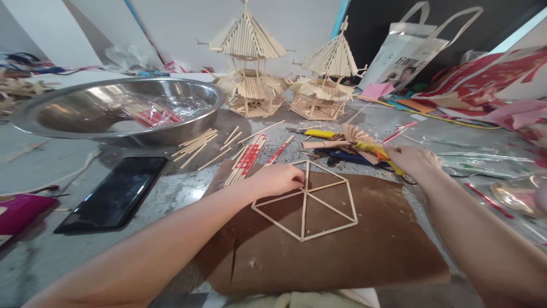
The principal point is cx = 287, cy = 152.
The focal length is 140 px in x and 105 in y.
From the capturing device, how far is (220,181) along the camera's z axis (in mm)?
270

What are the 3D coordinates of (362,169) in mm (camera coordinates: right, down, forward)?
(183, 55, 332)

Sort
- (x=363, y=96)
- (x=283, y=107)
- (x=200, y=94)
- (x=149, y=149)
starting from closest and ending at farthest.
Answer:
(x=149, y=149)
(x=200, y=94)
(x=283, y=107)
(x=363, y=96)

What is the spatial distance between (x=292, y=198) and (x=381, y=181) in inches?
8.18

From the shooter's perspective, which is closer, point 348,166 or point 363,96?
point 348,166

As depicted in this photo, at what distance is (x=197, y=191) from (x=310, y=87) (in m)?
0.464

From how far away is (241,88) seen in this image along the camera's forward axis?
359 millimetres

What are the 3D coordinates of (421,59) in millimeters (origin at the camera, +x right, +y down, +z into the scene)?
(534, -496, 541)

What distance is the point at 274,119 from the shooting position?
457 mm

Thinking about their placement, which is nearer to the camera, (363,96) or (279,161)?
(279,161)

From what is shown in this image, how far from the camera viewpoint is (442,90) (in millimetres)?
632

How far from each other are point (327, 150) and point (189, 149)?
337mm

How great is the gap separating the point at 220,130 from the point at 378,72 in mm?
792

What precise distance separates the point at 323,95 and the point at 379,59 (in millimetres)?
523

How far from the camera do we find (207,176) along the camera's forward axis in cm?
28.0

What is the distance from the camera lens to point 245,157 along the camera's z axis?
12.58 inches

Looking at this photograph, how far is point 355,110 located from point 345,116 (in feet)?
0.292

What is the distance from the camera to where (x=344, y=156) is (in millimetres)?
342

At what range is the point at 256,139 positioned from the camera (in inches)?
14.59

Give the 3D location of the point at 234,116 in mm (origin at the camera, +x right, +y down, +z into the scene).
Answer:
(-176, -162, 448)

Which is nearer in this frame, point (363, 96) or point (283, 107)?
point (283, 107)

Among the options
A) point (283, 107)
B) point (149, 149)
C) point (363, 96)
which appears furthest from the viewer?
point (363, 96)

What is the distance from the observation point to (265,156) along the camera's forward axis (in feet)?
1.097
